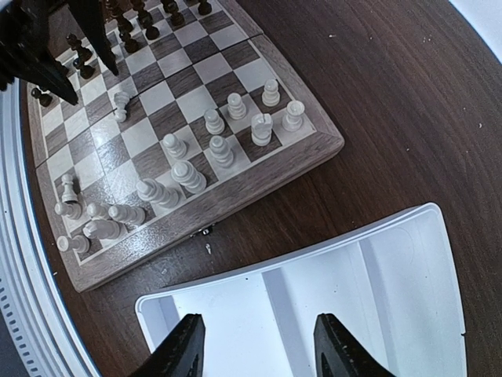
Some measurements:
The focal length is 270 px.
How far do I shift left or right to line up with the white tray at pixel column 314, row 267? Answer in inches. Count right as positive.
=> +2.0
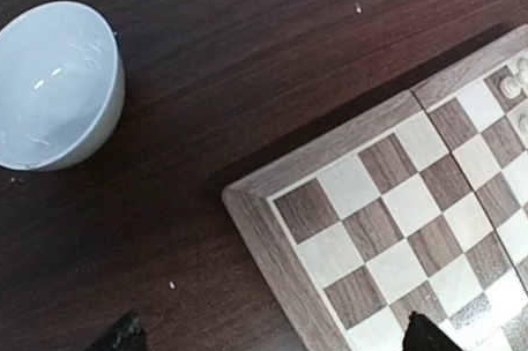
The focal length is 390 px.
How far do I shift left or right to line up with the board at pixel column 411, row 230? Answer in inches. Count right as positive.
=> +3.3
